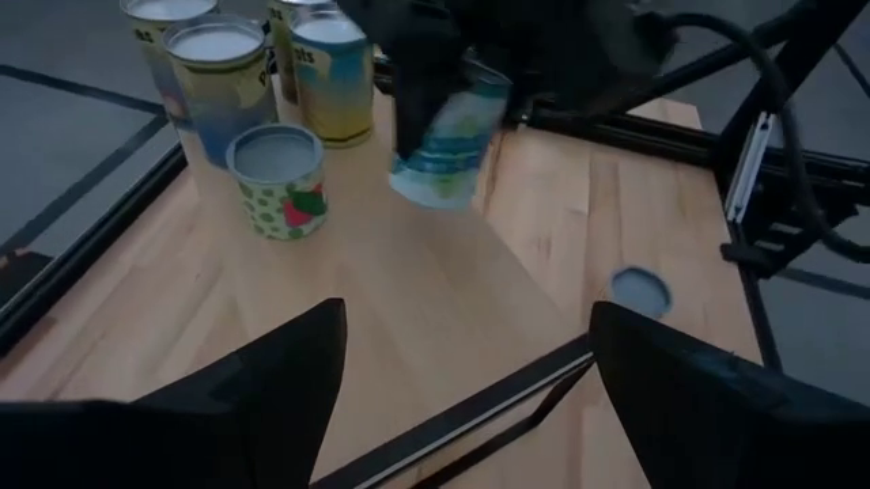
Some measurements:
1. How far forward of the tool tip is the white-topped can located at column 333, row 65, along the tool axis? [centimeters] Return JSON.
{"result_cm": 26.5}
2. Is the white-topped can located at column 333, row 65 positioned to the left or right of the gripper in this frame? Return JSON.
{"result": "left"}
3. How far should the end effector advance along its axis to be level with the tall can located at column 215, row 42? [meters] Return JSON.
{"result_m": 0.239}
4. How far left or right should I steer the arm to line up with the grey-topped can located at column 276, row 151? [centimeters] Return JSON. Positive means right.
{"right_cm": -12.4}
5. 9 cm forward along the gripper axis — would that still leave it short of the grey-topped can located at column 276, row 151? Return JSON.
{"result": true}
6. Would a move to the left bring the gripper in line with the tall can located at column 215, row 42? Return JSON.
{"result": true}
